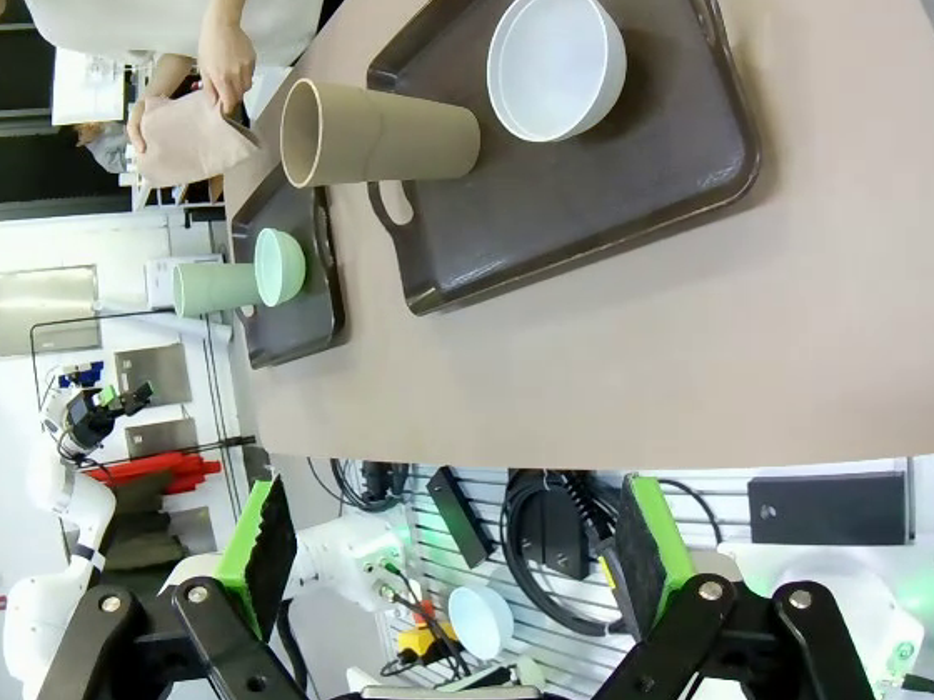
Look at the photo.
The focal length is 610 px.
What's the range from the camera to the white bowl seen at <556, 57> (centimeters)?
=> Approx. 42.7 cm
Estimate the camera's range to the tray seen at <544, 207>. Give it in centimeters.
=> Approx. 47.7 cm
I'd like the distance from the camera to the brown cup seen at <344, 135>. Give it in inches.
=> Approx. 17.2 in
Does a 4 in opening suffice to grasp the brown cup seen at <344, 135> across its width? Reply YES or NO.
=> YES
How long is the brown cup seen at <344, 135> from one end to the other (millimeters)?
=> Approx. 174 mm
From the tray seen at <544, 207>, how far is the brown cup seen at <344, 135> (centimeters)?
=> Approx. 16.8 cm
